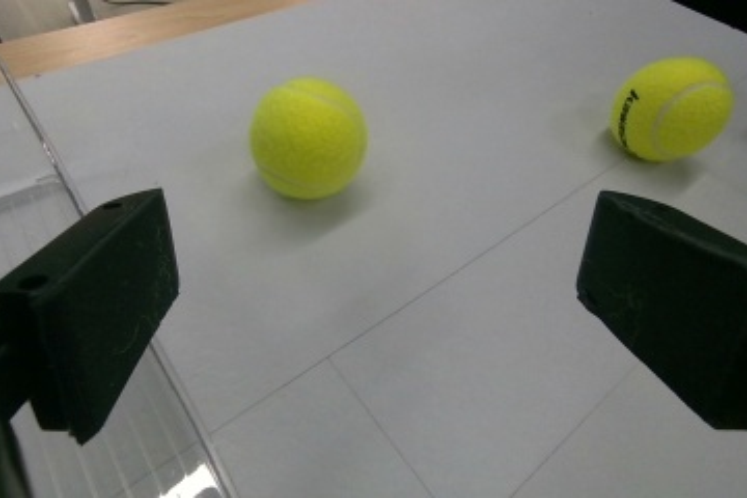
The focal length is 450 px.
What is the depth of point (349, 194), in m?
0.276
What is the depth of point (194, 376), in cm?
20.0
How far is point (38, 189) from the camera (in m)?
0.260
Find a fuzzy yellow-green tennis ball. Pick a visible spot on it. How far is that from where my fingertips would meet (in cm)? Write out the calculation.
Where the fingertips would meet: at (368, 229), depth ≈ 10.8 cm
Fuzzy yellow-green tennis ball: at (673, 98), depth ≈ 27.6 cm
Forward = object depth − fingertip depth = 27.6 − 10.8 = 16.8 cm
Right of the fingertips ≈ 19.6 cm
Down from the fingertips ≈ -8.9 cm
Straight-line distance = √(forward² + right² + down²) = √(16.8² + 19.6² + (-8.9)²) = 27.3 cm
